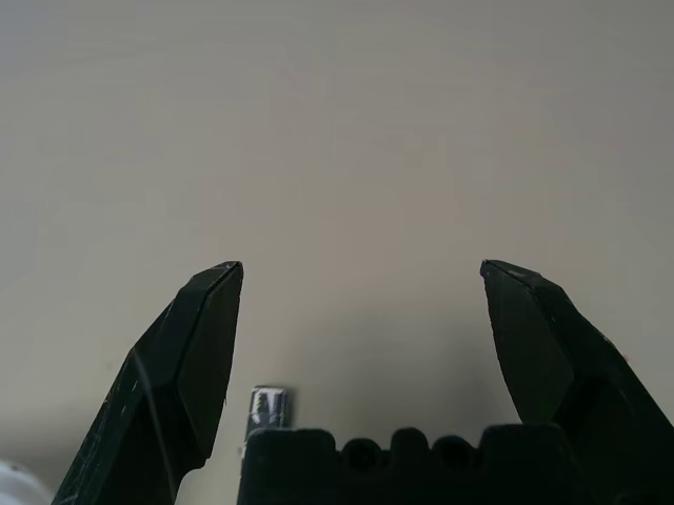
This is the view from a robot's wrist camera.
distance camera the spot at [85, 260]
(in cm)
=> 27.2 cm.
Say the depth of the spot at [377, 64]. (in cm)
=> 36.7 cm.
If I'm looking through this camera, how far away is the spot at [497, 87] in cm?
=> 33.3 cm.
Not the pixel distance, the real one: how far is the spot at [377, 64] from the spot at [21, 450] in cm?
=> 36.8 cm.
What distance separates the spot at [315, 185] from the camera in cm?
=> 29.1 cm.
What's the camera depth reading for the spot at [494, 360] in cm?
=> 21.1 cm.
